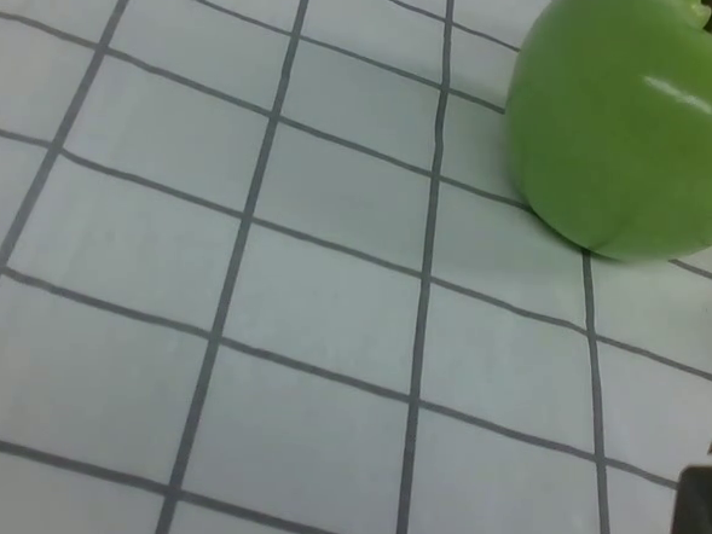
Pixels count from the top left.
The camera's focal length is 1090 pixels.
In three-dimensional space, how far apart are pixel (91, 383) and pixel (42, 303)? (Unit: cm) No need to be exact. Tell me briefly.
approx 2 cm
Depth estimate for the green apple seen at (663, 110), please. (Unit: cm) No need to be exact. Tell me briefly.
27 cm.
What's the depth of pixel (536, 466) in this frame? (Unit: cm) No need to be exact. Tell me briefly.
Estimated at 26 cm.
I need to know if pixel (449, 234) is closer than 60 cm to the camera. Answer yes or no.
yes
